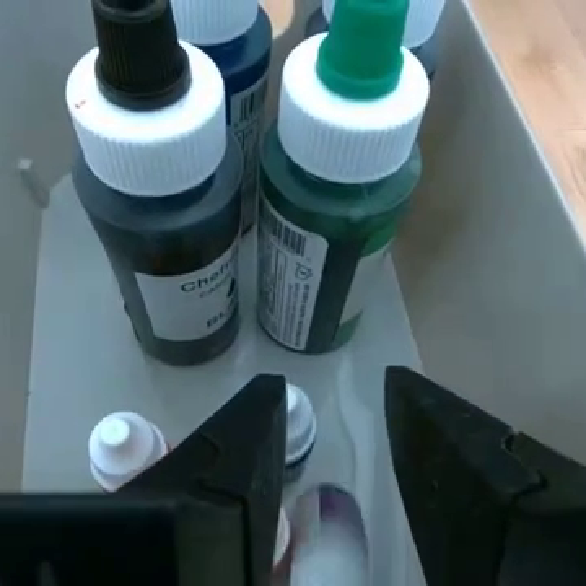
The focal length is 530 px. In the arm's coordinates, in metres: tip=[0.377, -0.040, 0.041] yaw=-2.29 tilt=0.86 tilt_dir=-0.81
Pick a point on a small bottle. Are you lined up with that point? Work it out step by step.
Small bottle: pixel (158, 168)
Going straight down, the gripper lands at: (305, 438)
Error right in the picture ≈ -0.035 m
Error up in the picture ≈ 0.019 m
Picture right, in the arm's axes = (cos(yaw), sin(yaw)) = (cos(-2.29), sin(-2.29)) = (-0.659, -0.752)
Picture up, in the arm's axes = (-sin(yaw), cos(yaw)) = (0.752, -0.659)
Move = error right × picture right + error up × picture up = -0.035 × (-0.659, -0.752) + 0.019 × (0.752, -0.659) = (0.037, 0.014) m
New position = tip + move = (0.377, -0.040) + (0.037, 0.014) = (0.414, -0.026) m
Distance to move = √(0.037² + 0.014²) = 0.040 m
Lined up (within 0.02 m)? 0.040 ≥ 0.02, so no
